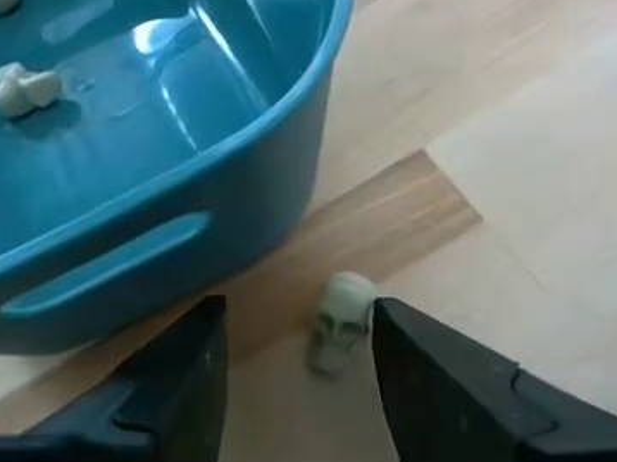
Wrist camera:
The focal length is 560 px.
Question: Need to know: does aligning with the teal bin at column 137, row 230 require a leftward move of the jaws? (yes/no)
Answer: Yes.

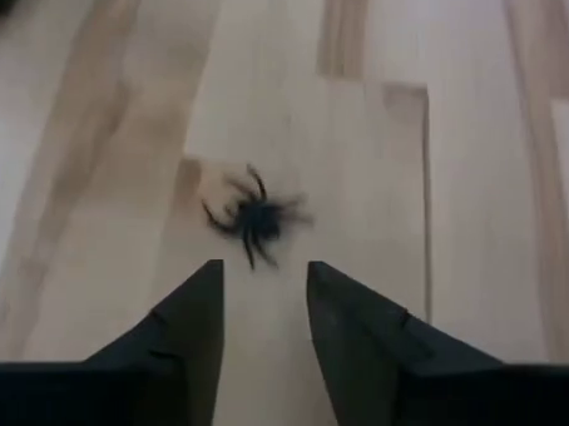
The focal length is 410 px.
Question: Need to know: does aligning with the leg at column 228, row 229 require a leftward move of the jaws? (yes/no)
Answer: Yes.

